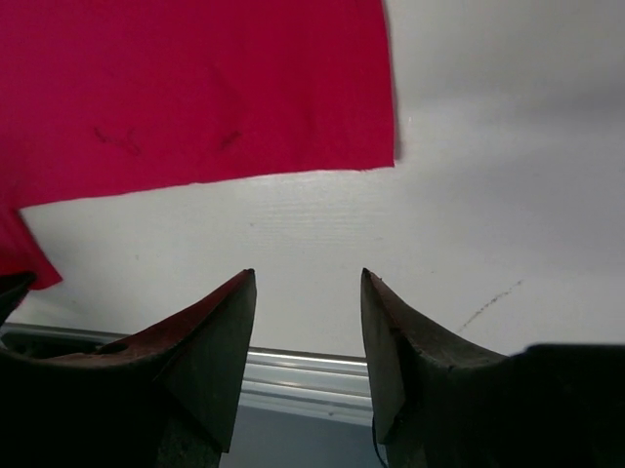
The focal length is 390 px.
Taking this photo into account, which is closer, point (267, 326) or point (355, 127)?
point (355, 127)

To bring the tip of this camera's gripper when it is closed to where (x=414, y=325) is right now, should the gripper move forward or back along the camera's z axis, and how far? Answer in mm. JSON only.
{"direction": "back", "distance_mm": 58}

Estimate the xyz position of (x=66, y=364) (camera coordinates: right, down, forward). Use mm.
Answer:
(-28, 15, 42)

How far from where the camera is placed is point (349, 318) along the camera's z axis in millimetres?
318

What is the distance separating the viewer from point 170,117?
10.73 inches

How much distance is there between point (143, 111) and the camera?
278 millimetres

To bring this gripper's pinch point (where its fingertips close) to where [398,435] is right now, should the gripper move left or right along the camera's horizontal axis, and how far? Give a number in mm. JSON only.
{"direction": "right", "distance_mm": 21}

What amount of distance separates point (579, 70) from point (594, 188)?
0.064 metres

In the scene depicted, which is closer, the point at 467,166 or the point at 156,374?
the point at 156,374

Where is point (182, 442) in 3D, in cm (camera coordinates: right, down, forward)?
(-2.7, 4.1, 7.4)

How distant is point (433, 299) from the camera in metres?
0.279

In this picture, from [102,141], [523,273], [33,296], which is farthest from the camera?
[33,296]

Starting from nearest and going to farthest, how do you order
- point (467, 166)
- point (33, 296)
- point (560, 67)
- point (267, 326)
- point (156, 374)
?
1. point (156, 374)
2. point (560, 67)
3. point (467, 166)
4. point (267, 326)
5. point (33, 296)

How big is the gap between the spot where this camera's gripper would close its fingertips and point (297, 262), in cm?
15.7

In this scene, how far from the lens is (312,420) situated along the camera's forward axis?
1.359 feet

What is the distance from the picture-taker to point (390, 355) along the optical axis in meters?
0.084

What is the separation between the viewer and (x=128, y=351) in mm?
72

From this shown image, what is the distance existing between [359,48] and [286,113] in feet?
0.197

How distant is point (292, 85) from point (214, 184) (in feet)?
0.340

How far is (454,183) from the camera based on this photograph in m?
0.230

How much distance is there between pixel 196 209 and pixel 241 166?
0.215ft

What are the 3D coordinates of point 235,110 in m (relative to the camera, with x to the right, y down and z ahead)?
(-0.056, -0.080, 0.253)

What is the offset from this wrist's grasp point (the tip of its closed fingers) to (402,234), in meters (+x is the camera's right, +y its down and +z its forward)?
(0.061, -0.017, 0.111)

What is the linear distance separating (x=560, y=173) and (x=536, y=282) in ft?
0.246

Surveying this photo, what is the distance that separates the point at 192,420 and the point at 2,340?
26.29 inches

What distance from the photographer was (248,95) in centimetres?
24.4
